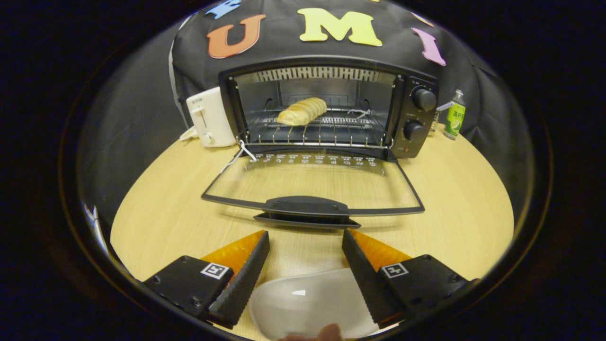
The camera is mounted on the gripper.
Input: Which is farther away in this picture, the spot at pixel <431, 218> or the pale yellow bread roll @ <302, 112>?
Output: the pale yellow bread roll @ <302, 112>
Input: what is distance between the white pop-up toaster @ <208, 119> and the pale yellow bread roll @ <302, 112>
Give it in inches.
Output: about 8.1 in
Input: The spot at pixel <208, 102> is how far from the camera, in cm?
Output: about 22.7 cm
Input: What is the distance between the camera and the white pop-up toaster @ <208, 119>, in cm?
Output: about 25.7 cm
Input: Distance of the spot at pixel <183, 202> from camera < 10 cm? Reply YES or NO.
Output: NO
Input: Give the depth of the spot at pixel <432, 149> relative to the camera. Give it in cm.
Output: about 28.1 cm
